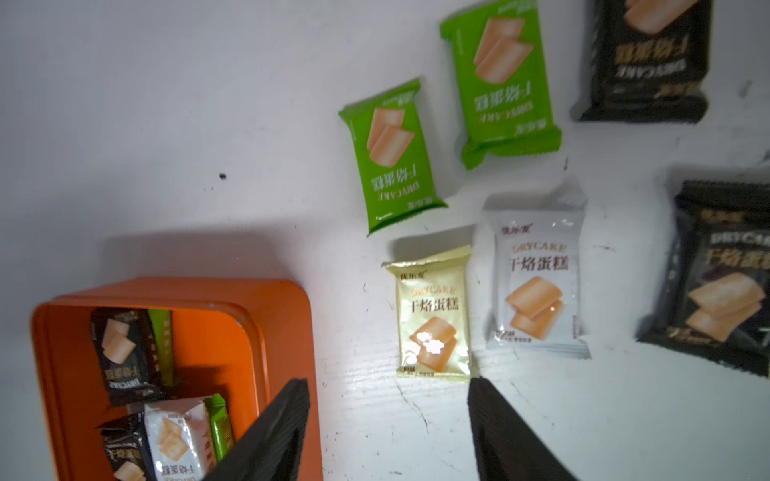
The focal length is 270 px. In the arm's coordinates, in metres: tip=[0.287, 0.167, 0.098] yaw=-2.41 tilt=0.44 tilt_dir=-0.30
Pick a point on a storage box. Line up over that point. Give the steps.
Storage box: pixel (287, 317)
Where the gripper would land: (415, 314)
Error right in the image ≈ -0.081 m
Error up in the image ≈ -0.004 m
Image right, in the arm's axes = (cos(yaw), sin(yaw)) = (cos(-2.41), sin(-2.41)) = (-0.744, -0.668)
Image up, in the arm's axes = (-sin(yaw), cos(yaw)) = (0.668, -0.744)
Move = error right × image right + error up × image up = -0.081 × (-0.744, -0.668) + (-0.004) × (0.668, -0.744) = (0.058, 0.057) m
Target = tip + move = (0.287, 0.167) + (0.058, 0.057) = (0.345, 0.224) m
Distance to move = √(0.058² + 0.057²) = 0.081 m
Lined up to begin with (within 0.02 m)? 0.081 ≥ 0.02, so no
